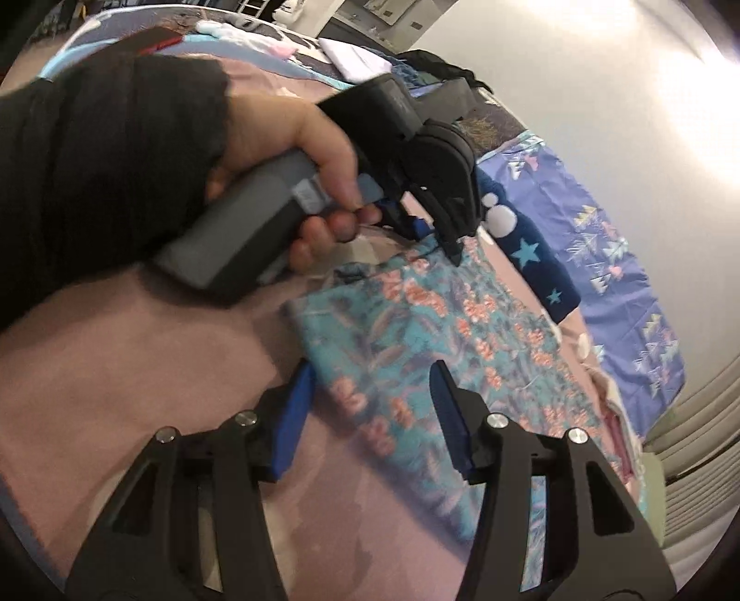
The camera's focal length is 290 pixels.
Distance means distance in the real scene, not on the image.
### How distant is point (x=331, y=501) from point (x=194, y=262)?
That's roughly 0.107m.

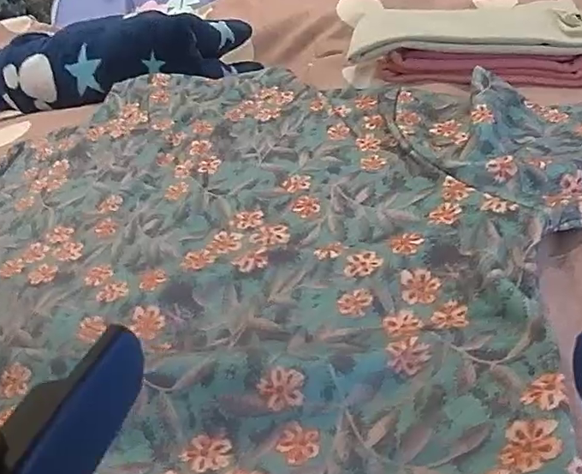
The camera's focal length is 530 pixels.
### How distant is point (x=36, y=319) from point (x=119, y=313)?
That's roughly 0.053m.

